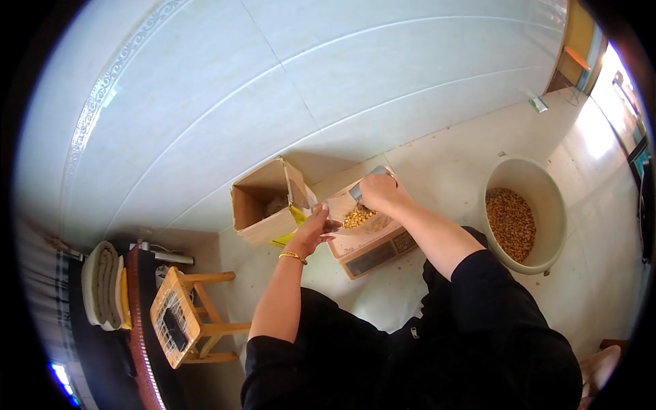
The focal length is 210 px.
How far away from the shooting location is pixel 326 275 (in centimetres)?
83.9

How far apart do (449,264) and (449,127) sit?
33.15 inches

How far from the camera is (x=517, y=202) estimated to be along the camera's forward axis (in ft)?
1.776

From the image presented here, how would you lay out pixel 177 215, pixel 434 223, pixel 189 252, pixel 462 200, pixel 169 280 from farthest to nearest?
pixel 189 252 > pixel 177 215 > pixel 462 200 > pixel 169 280 > pixel 434 223

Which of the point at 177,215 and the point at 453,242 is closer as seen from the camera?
the point at 453,242

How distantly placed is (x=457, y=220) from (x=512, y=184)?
0.900 feet

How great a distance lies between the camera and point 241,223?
716 mm

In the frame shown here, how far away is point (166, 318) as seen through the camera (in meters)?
0.540

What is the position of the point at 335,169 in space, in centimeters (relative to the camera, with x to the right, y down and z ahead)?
(0.4, -19.1, 96.4)

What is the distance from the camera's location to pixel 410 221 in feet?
1.125

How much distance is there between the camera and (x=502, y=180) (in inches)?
18.74

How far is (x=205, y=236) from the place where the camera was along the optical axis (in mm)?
1072

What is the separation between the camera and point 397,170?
2.924 feet

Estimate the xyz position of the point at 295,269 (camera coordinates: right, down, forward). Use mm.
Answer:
(-74, 112, 391)

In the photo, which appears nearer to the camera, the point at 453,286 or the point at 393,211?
the point at 453,286

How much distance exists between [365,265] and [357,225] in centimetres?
17.6

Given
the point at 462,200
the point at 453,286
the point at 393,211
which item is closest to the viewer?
the point at 453,286

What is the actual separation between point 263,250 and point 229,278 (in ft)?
0.758

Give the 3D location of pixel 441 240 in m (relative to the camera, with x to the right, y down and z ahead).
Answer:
(0.163, 0.046, 0.293)

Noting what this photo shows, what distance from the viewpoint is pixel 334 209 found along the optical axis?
28.88 inches

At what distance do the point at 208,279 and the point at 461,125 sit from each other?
4.556ft

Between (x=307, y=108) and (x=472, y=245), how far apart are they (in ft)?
1.884

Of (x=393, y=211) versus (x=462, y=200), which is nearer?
(x=393, y=211)
